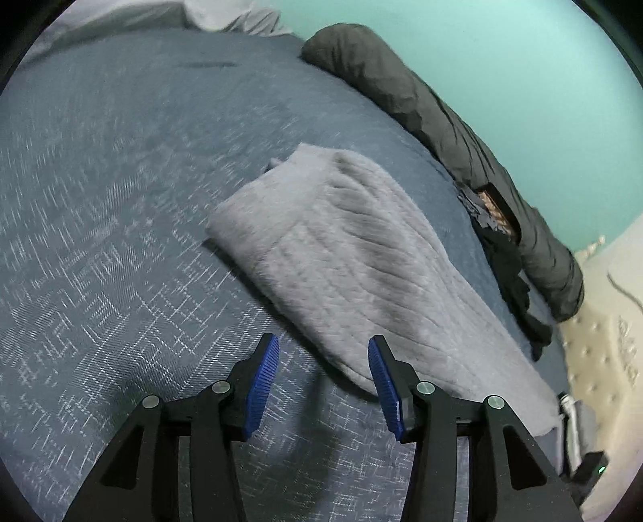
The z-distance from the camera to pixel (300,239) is 15.6 cm.
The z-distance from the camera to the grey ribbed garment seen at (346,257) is 17.1 cm.
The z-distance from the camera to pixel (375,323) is 16.7 cm.
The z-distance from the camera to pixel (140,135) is 15.2 cm.
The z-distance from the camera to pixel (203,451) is 4.7 cm.
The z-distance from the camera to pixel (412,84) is 62.8 cm.
